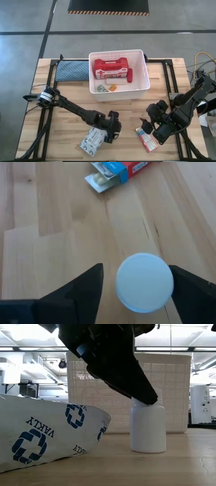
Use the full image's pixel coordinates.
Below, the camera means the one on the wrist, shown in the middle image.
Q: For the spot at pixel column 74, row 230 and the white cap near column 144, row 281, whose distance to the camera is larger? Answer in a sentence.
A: In terms of distance to the camera, between the spot at pixel column 74, row 230 and the white cap near column 144, row 281 the larger belongs to the spot at pixel column 74, row 230.
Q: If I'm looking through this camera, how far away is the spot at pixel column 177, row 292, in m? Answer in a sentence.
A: Measured from the camera, the spot at pixel column 177, row 292 is 0.086 metres away.
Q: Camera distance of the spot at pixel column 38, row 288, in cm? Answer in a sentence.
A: The spot at pixel column 38, row 288 is at a depth of 18.3 centimetres.
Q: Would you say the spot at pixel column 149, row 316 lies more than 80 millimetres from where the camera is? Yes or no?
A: Yes
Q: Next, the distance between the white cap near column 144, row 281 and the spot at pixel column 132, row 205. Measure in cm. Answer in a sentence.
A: The straight-line distance between the white cap near column 144, row 281 and the spot at pixel column 132, row 205 is 13.6 centimetres.
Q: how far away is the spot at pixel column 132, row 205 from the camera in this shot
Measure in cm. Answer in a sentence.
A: The camera is separated from the spot at pixel column 132, row 205 by 21.5 centimetres.
